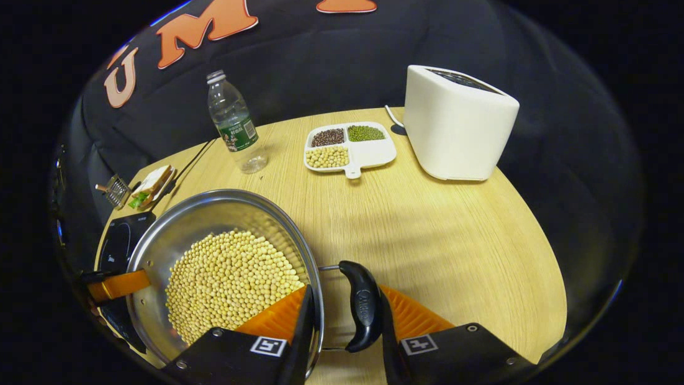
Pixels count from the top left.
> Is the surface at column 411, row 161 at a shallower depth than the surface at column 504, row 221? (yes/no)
no
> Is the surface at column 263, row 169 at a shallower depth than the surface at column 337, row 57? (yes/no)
yes
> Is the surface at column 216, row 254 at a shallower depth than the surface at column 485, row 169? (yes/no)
yes
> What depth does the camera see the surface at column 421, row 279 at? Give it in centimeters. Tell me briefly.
Depth: 17.5 cm.
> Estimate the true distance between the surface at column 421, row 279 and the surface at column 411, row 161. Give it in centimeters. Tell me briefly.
~21.3 cm
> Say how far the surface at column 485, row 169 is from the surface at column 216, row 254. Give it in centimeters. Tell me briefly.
I get 38.1 cm.
